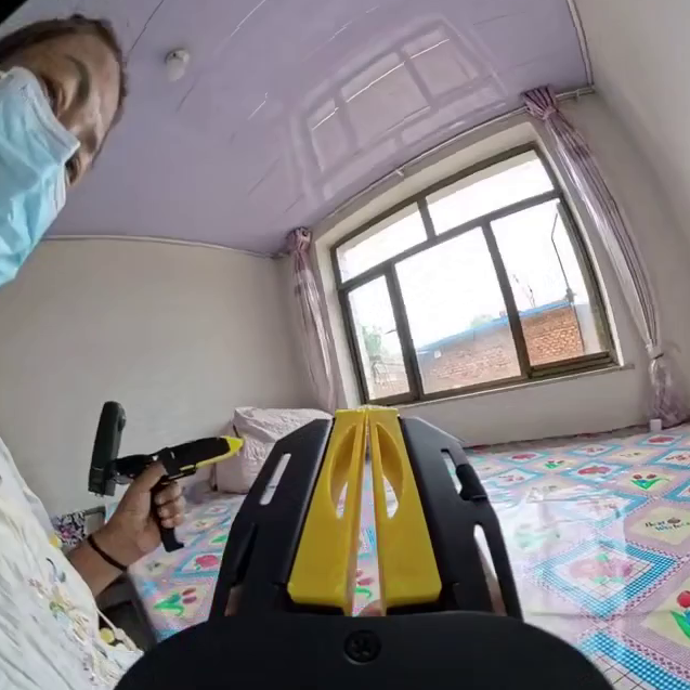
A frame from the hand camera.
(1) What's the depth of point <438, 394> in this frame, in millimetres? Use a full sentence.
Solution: Measured from the camera, point <438, 394> is 2104 mm away.
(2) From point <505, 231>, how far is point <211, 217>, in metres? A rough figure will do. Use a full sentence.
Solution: Taking depth into account, point <505, 231> and point <211, 217> are 2.28 m apart.
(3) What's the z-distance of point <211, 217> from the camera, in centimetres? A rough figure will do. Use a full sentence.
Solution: In camera coordinates, point <211, 217> has a depth of 244 cm.
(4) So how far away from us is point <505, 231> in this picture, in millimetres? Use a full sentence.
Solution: Along the camera's viewing axis, point <505, 231> is 1871 mm out.
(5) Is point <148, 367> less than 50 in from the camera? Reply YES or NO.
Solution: NO
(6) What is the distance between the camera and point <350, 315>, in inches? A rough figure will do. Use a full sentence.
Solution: Looking through the camera, point <350, 315> is about 106 in away.
